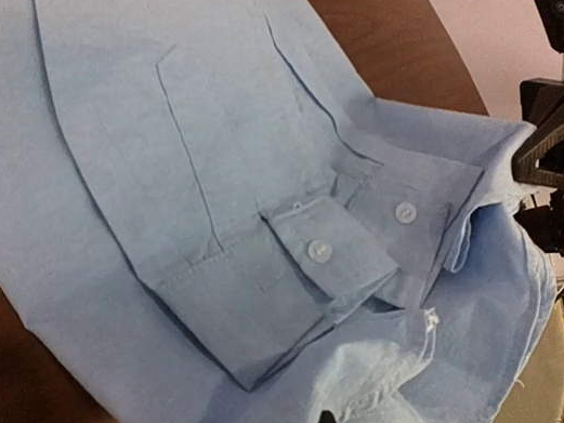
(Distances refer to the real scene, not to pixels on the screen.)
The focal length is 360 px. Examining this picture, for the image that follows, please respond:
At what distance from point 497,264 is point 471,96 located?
1.354ft

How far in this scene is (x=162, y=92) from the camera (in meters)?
0.167

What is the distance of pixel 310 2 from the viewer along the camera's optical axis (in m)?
0.281

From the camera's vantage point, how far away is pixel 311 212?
19.2 centimetres

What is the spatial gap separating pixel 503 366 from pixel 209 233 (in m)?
0.157

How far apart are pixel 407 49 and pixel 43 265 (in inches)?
15.93

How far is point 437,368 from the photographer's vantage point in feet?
0.471

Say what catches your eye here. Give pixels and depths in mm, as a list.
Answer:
- buttoned cuffs [319, 251]: 175 mm

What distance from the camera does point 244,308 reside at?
0.501 ft

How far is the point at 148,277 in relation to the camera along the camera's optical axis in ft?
0.474

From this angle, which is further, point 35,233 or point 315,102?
point 315,102

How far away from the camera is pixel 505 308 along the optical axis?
0.158 m

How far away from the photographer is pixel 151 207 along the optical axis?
0.153 meters

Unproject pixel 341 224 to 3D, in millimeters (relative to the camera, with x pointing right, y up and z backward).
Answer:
(31, -7, -187)

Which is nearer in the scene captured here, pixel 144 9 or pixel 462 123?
pixel 144 9

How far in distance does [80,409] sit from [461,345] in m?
0.173

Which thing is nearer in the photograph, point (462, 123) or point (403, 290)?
point (403, 290)

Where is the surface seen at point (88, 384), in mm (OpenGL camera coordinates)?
(-76, -65, -117)
